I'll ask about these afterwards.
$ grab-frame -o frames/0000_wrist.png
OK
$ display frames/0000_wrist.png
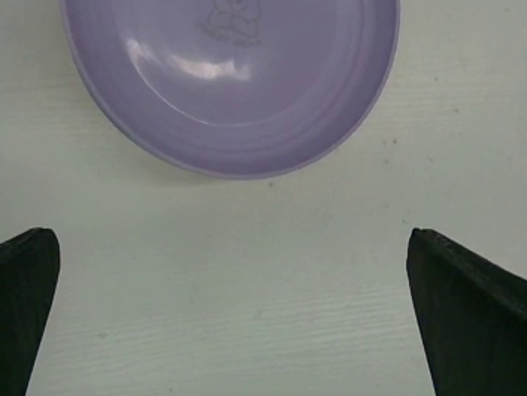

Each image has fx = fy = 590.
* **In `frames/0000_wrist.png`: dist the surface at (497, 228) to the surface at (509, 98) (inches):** 3.8
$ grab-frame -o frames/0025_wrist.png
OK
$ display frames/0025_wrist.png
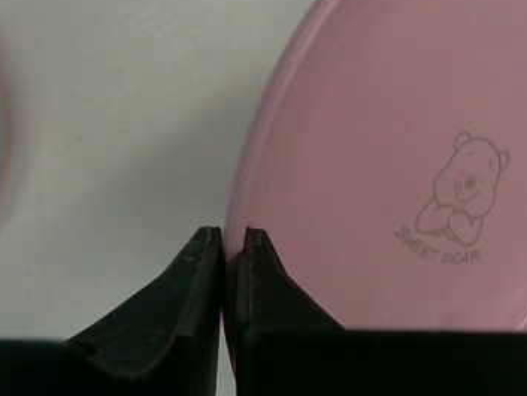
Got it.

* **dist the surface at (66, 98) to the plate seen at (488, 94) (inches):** 10.9
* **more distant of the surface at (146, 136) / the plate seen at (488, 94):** surface at (146, 136)
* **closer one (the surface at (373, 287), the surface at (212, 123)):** surface at (373, 287)
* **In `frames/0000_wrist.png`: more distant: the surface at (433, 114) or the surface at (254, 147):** surface at (433, 114)
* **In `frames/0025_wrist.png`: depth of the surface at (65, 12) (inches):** 14.4
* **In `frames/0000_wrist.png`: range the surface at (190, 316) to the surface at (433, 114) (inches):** 8.7
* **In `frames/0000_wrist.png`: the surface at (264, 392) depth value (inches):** 16.2
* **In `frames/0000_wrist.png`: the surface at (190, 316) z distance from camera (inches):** 15.7
